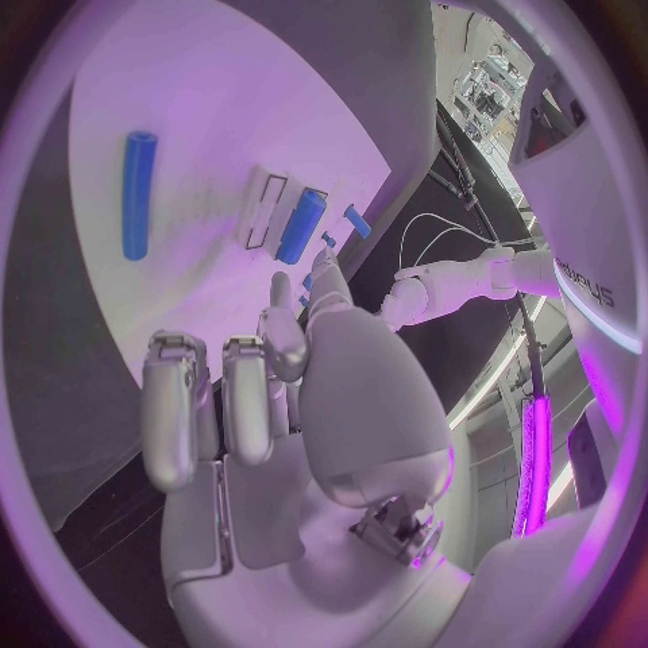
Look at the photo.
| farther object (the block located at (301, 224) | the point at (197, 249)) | The block located at (301, 224). |
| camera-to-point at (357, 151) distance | 7 inches. |
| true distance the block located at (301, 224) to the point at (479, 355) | 46 inches. |
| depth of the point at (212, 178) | 3 inches. |
